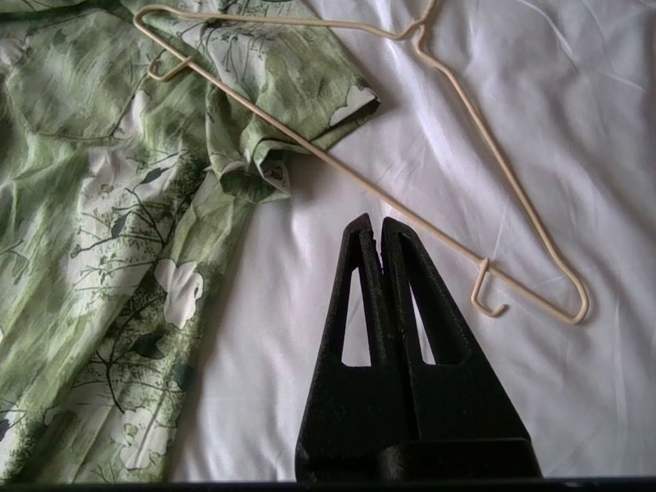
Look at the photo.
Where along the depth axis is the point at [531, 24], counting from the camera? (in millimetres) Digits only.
314
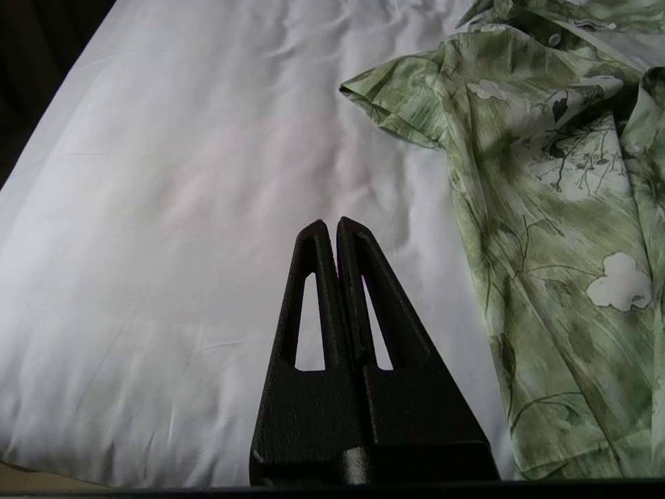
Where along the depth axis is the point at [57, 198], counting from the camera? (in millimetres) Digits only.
307
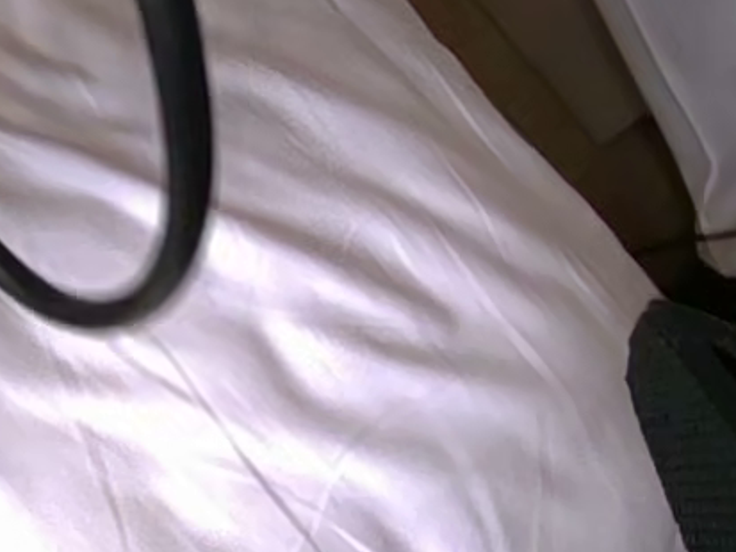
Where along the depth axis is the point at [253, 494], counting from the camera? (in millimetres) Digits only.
380
